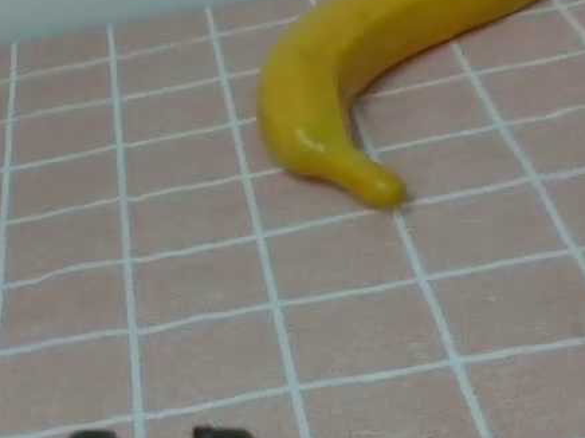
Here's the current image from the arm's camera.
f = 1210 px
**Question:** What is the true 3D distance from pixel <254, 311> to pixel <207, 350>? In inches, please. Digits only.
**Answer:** 0.9

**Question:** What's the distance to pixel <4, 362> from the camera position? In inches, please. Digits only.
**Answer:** 15.1

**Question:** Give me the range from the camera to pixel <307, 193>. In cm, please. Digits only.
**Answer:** 44.0

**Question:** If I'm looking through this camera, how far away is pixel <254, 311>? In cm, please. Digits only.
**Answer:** 39.3

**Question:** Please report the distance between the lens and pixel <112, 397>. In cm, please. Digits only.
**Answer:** 36.7

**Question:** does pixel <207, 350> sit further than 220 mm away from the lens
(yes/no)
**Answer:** Yes.

